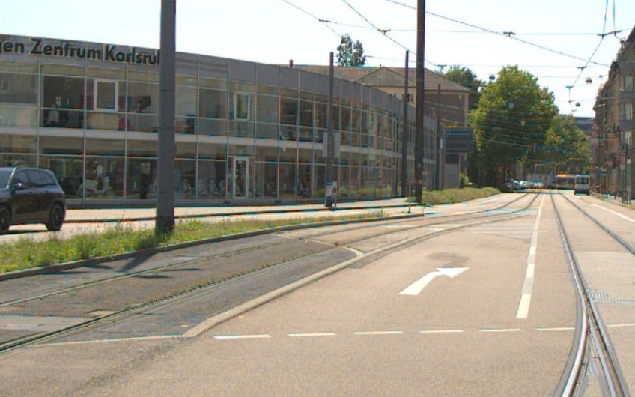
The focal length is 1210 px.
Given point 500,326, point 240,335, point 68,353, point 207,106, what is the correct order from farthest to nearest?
point 207,106, point 500,326, point 240,335, point 68,353

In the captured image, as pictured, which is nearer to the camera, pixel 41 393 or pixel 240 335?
pixel 41 393

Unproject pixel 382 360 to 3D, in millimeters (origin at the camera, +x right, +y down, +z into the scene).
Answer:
(551, 1316, 10298)

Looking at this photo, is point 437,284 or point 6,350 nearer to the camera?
point 6,350

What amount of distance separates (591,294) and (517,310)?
2.62 meters

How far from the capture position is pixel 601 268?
885 inches

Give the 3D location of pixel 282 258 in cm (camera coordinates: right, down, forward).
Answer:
(-66, 109, 2316)

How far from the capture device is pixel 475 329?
12649 millimetres

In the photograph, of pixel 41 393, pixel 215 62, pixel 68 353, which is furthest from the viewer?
pixel 215 62

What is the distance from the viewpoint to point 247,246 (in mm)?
26636

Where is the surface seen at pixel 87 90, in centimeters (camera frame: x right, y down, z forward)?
(-1059, -478, 5661)

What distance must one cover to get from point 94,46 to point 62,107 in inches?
255

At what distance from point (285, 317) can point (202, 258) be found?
9.80m

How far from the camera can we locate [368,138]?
79497 mm

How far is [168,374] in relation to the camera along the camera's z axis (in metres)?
9.36

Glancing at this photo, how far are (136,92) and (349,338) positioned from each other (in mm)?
51009

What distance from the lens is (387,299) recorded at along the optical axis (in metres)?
15.3

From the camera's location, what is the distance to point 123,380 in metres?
9.08

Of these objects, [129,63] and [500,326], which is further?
[129,63]

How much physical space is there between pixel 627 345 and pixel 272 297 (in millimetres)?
4809

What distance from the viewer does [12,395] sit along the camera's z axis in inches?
329

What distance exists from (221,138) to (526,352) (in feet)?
171

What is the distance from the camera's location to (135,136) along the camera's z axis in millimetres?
58270
